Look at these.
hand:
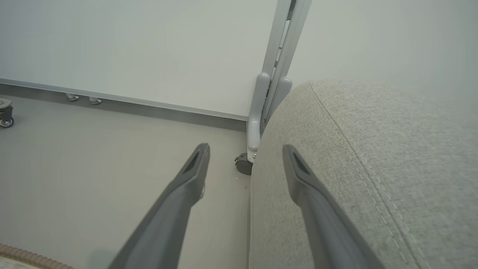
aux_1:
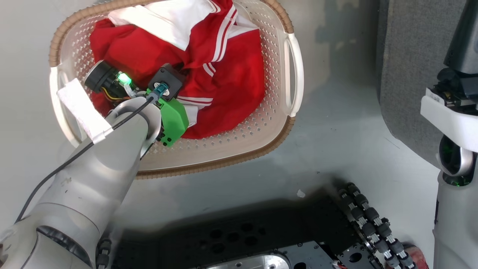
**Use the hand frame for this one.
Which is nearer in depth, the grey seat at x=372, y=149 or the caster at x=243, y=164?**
The grey seat.

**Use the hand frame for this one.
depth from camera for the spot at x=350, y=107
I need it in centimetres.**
Approx. 19.0 cm.

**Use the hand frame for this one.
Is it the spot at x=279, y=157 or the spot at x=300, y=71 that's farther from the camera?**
The spot at x=300, y=71.

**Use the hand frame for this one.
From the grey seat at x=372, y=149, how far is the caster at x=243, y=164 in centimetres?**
Approx. 38.5 cm.

